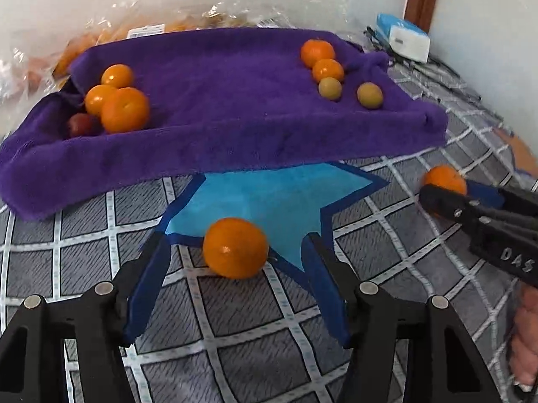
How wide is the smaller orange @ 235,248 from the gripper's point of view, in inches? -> 1.3 inches
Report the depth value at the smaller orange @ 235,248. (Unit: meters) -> 0.117 meters
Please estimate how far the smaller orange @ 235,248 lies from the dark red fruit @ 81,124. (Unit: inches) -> 6.2 inches
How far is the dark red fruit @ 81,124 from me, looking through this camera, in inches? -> 7.2 inches
